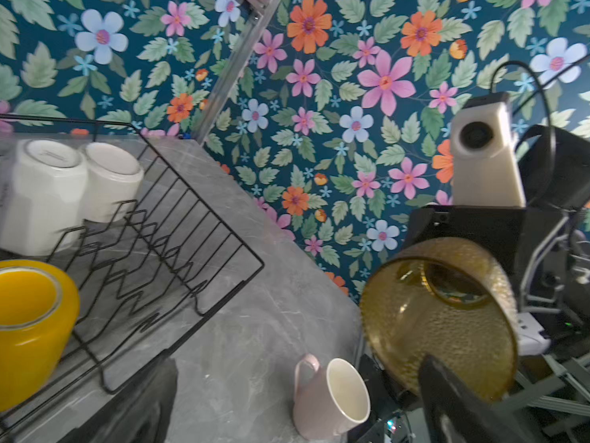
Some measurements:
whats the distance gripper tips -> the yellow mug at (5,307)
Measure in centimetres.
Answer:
23.4 cm
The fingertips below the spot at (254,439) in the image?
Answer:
no
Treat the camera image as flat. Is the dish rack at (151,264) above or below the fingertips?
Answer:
above
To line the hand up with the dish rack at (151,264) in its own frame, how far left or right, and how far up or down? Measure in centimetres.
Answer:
left: 24.9 cm, down: 17.8 cm
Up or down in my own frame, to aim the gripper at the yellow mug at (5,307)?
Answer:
down
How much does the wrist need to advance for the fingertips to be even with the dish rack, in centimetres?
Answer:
30.1 cm
